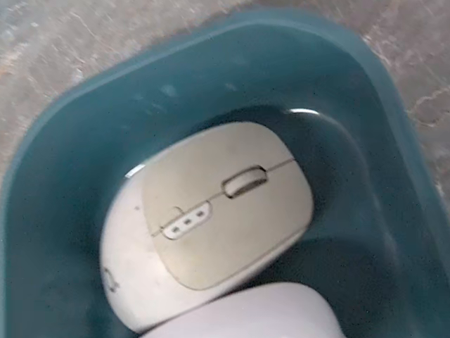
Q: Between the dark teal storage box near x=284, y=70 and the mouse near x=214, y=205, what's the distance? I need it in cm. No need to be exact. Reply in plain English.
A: approx 6 cm
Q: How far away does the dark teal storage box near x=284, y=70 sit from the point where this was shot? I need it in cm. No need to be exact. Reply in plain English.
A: Close to 20 cm.
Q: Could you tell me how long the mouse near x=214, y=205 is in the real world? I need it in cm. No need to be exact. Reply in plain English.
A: Roughly 10 cm at its longest.
